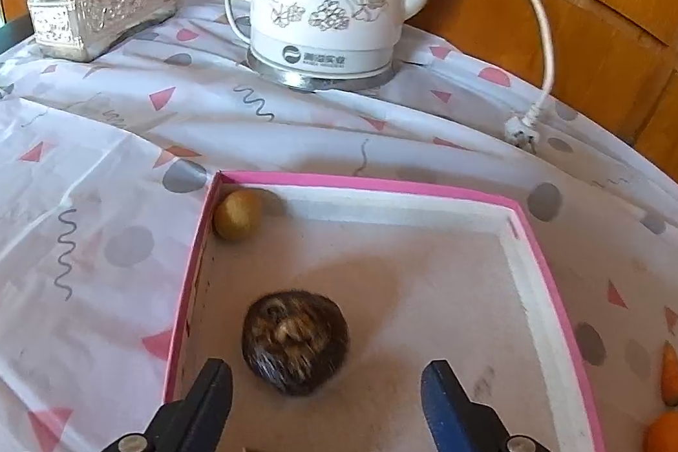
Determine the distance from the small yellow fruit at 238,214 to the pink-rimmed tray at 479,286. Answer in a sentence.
My estimate is 6 inches.

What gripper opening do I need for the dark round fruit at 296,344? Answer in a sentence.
I'd estimate 2 inches.

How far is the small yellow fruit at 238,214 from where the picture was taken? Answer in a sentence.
It's 8 inches away.

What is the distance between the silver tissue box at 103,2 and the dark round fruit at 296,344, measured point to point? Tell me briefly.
roughly 17 inches

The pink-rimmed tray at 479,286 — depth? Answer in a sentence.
The camera is 9 inches from the pink-rimmed tray at 479,286.

